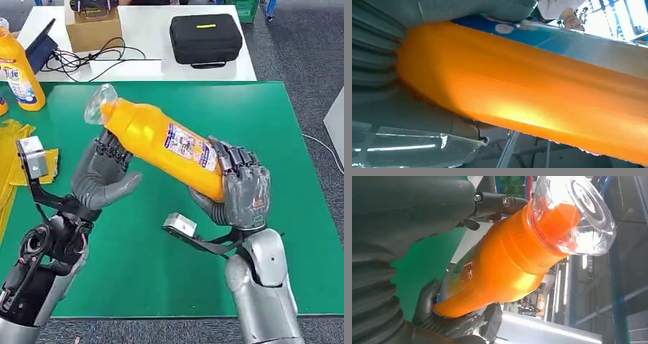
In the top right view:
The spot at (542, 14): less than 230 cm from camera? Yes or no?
yes
